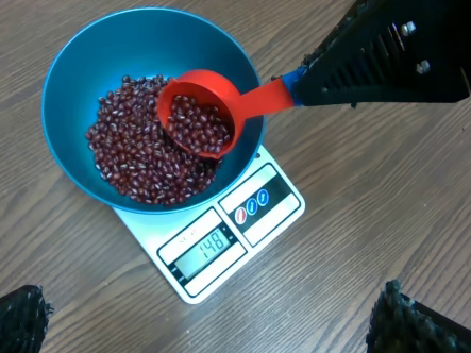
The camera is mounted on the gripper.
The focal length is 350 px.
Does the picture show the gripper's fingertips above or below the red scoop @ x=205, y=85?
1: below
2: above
1
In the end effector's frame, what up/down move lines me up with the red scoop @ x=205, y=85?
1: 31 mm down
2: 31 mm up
2
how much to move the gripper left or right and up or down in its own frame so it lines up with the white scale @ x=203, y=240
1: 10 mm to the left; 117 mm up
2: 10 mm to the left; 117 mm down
2
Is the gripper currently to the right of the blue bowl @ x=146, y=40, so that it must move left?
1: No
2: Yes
2
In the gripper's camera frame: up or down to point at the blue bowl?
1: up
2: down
1
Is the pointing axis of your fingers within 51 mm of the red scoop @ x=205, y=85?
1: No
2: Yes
2
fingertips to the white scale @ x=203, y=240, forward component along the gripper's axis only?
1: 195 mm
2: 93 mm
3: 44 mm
1
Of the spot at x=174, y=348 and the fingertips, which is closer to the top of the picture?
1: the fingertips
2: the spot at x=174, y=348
1
